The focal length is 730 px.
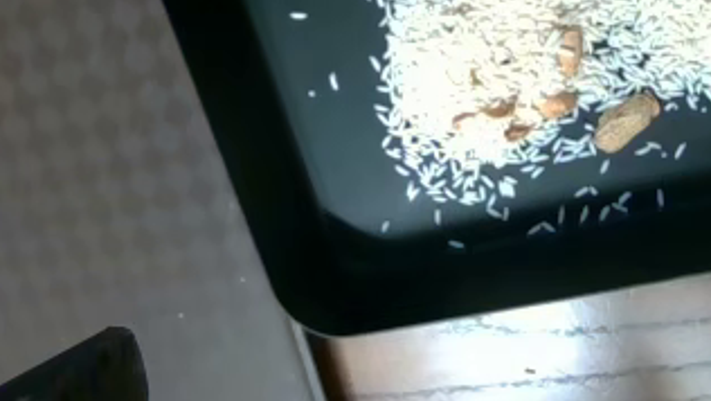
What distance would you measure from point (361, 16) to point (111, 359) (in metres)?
0.200

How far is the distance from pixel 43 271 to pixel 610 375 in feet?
0.867

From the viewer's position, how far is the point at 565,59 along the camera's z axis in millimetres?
250

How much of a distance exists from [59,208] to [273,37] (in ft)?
0.446

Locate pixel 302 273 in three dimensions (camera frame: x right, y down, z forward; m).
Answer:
(-0.019, 0.029, 0.303)

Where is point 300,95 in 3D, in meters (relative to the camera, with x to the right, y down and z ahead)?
(-0.021, -0.043, 0.300)

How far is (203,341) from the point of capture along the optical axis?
359 mm

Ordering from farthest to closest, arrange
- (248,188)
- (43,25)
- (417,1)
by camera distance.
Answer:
1. (43,25)
2. (248,188)
3. (417,1)

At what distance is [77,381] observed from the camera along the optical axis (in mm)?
94

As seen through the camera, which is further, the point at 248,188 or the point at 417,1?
the point at 248,188

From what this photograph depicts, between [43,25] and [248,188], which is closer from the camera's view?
[248,188]

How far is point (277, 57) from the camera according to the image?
0.972 ft

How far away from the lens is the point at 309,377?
1.132ft

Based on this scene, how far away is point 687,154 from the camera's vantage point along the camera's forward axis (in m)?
0.258

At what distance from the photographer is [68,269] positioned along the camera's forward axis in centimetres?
36.7

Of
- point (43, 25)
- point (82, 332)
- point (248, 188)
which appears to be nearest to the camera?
point (248, 188)

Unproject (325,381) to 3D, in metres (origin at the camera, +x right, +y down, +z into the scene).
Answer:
(-0.012, 0.082, 0.350)

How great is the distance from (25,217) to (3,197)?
0.014 m

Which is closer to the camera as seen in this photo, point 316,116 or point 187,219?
point 316,116

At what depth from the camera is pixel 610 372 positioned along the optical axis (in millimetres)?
304

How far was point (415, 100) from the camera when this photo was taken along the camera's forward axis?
28.2 centimetres

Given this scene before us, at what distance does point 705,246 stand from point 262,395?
0.698 feet

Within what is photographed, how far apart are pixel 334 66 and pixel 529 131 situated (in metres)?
0.081
